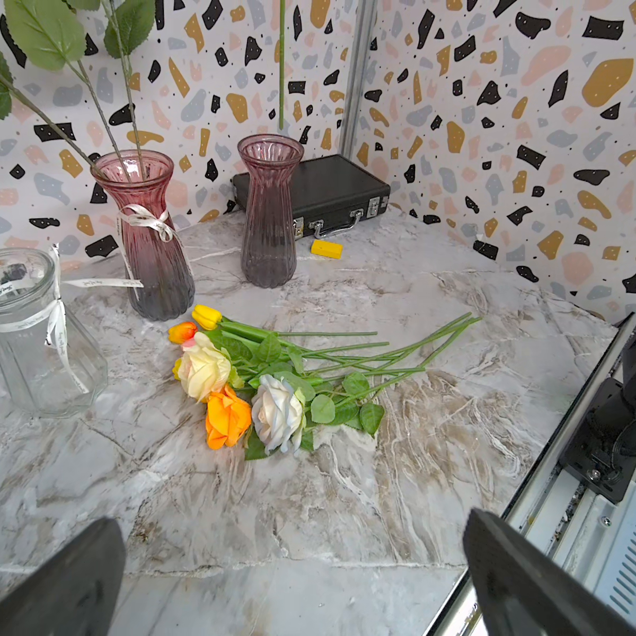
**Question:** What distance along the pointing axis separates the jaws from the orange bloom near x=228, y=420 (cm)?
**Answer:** 26.9 cm

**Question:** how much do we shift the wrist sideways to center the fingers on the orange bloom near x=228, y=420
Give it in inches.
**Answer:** Left: 3.1 in

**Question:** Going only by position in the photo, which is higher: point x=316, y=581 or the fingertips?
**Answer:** The fingertips

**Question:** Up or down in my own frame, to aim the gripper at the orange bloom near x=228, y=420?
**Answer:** Down

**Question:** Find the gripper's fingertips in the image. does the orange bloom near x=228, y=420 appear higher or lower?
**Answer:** Higher

